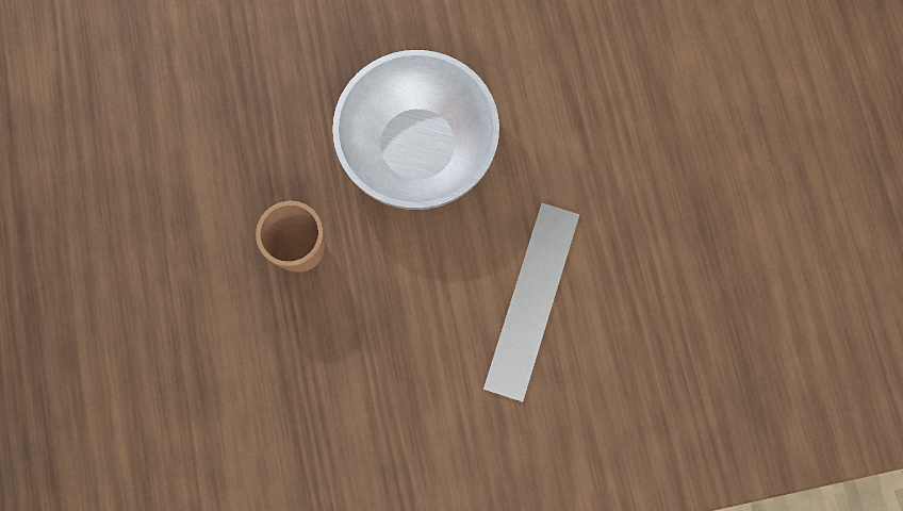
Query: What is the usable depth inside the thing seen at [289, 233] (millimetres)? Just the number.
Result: 46
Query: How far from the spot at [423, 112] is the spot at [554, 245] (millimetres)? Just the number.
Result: 163
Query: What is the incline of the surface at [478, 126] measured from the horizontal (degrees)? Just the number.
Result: 47
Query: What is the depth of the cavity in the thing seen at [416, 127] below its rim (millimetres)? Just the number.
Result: 41
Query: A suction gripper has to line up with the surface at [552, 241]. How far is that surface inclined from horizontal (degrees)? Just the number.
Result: 0
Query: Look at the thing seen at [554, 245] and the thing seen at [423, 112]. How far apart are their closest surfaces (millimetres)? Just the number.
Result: 59
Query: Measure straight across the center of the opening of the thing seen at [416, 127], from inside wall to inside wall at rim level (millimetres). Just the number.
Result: 127
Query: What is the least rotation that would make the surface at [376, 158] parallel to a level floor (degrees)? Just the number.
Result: 31
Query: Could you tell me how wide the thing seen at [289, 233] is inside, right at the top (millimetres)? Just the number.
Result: 46
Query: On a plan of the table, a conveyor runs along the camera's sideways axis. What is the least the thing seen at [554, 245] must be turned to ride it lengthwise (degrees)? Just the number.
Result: 72
